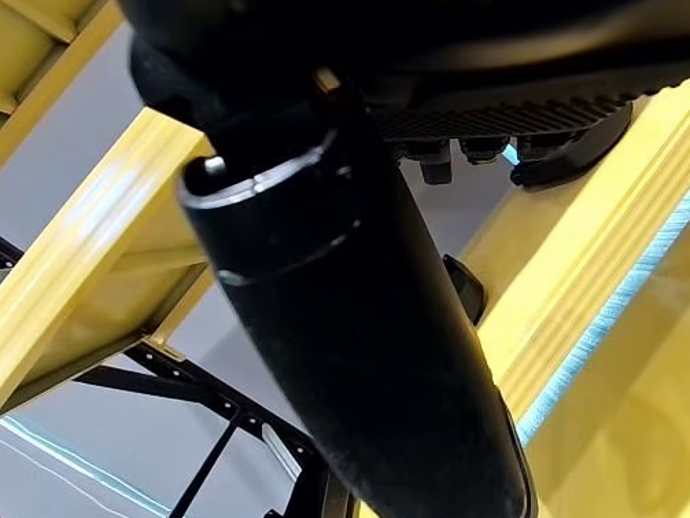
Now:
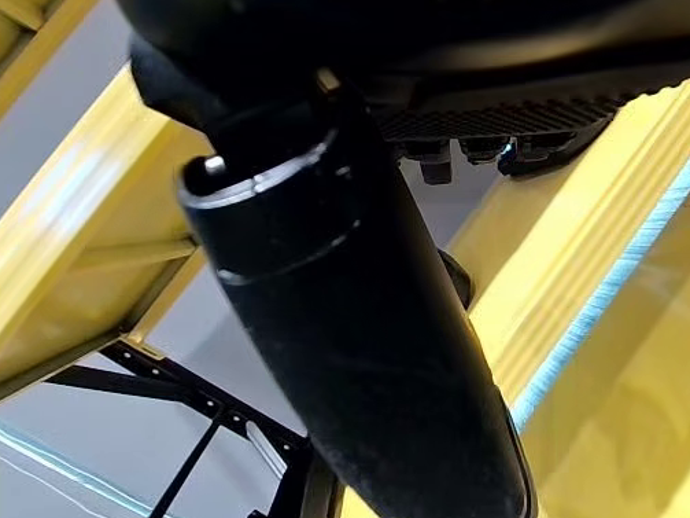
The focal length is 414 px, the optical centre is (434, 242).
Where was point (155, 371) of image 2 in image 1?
[176, 373]
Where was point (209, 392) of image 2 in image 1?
[226, 394]
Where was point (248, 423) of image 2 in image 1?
[264, 425]
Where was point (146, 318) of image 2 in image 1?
[168, 320]
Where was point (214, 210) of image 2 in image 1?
on the gripper
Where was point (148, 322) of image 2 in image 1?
[171, 324]
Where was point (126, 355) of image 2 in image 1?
[149, 356]
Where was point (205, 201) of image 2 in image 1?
on the gripper
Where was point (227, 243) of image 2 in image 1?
on the gripper
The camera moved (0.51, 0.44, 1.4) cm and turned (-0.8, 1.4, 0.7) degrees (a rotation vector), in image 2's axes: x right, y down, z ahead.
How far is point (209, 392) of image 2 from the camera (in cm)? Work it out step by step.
Match in image 1: (226, 394)
Lens distortion: small
With the camera's turn undone = (226, 394) rotated by (0.8, -1.4, -0.7) degrees = (216, 392)
Shift in x = 216 - 209 = 7 px, too small to triangulate
Estimated depth ~ 77.9 cm
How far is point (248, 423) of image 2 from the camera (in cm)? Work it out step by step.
Match in image 1: (264, 425)
Lens distortion: small
With the camera's turn undone = (264, 425) rotated by (0.8, -1.4, -0.7) degrees = (255, 422)
Shift in x = 255 - 248 = 7 px, too small to triangulate
Estimated depth ~ 80.5 cm
